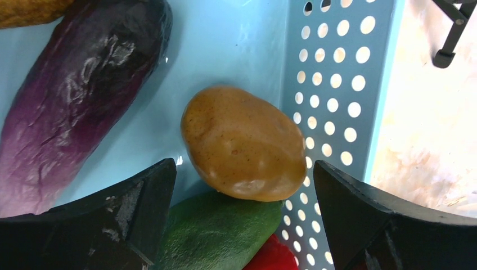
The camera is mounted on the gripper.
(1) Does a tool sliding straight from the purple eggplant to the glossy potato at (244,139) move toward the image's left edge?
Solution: no
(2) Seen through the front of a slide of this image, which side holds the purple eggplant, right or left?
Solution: left
